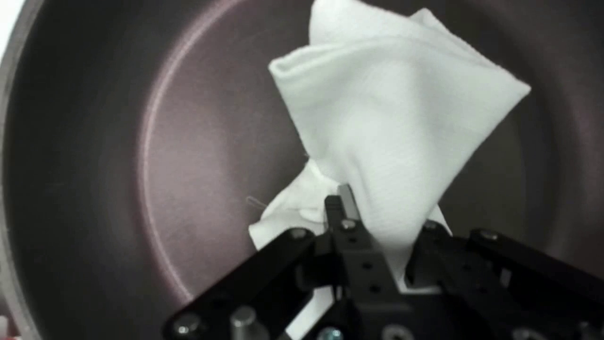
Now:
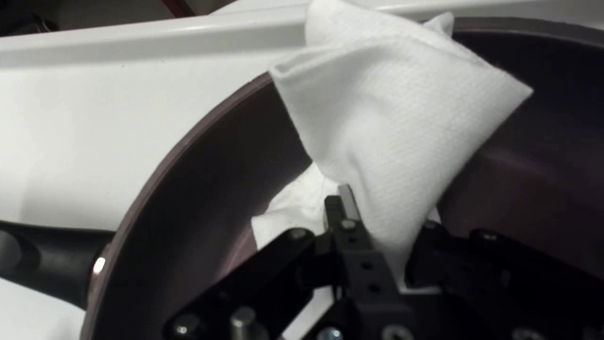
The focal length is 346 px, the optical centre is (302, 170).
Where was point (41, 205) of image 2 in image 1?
out of view
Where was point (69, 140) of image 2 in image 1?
out of view
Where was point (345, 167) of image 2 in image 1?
moved
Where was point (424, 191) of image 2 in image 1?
moved
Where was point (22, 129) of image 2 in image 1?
out of view
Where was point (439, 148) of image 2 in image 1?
moved
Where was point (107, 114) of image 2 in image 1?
out of view
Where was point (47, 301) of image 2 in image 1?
out of view
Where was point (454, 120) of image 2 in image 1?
moved
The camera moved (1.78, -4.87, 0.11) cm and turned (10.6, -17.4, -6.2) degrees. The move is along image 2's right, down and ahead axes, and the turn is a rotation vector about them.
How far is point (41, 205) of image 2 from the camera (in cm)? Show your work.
Same point in image 1: out of view, so can't triangulate
Depth ≈ 27.5 cm
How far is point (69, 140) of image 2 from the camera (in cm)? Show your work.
Same point in image 1: out of view, so can't triangulate
Depth ≈ 27.9 cm
